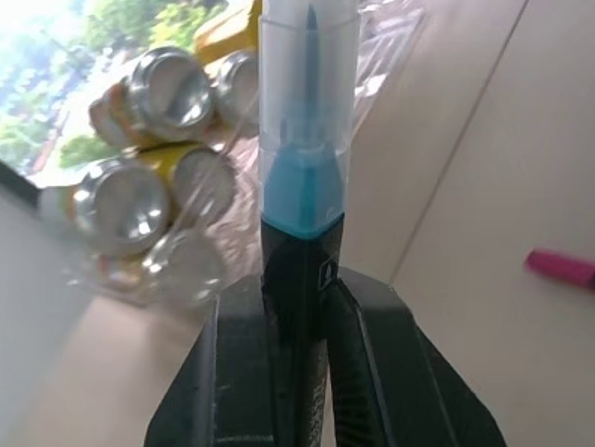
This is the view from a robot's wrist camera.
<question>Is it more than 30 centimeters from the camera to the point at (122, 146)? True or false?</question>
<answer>true</answer>
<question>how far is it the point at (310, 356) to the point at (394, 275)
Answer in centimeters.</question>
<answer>22.2 centimeters</answer>
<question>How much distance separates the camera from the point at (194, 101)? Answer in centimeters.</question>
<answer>37.6 centimeters</answer>
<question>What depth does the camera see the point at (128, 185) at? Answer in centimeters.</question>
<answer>34.2 centimeters</answer>
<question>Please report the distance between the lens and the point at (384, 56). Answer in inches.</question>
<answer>17.9 inches</answer>
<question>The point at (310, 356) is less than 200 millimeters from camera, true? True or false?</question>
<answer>true</answer>
